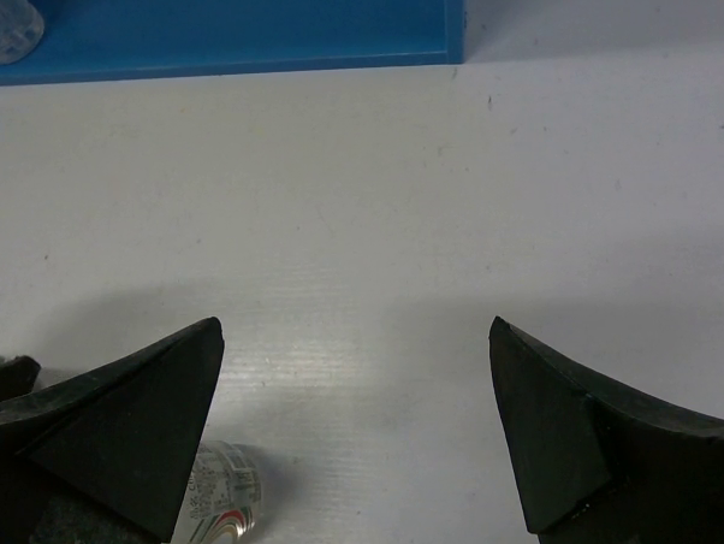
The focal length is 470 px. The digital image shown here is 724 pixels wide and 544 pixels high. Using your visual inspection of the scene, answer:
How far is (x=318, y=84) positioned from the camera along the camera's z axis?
1.178 feet

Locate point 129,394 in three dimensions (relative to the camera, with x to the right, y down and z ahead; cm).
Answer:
(-4.7, 2.5, 9.5)

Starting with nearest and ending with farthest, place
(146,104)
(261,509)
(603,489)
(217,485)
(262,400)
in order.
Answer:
1. (603,489)
2. (217,485)
3. (261,509)
4. (262,400)
5. (146,104)

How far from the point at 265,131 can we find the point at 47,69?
0.22 meters

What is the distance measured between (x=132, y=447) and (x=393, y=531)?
19.4 centimetres

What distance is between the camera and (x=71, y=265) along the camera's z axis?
34.8cm

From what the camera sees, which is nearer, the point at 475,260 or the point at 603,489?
the point at 603,489

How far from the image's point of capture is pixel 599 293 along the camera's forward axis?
26.8 cm

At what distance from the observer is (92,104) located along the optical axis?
39.9 cm

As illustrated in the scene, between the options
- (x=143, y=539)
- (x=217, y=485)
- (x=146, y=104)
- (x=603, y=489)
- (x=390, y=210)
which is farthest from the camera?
(x=146, y=104)

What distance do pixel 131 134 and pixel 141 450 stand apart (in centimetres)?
34.5

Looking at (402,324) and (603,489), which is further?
(402,324)

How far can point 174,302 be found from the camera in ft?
1.05

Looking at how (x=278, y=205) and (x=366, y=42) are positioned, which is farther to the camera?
(x=366, y=42)

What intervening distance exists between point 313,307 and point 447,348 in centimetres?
8.7

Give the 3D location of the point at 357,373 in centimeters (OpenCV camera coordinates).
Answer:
(-0.2, 6.0, 28.1)

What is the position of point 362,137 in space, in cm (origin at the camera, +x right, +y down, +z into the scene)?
(0.1, -9.5, 33.5)

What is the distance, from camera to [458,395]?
26.6 cm

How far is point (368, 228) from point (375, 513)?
16.9 cm

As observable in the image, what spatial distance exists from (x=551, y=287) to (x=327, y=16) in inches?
10.50

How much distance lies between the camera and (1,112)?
0.42 m

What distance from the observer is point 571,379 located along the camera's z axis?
92 millimetres

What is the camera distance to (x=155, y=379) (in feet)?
0.35
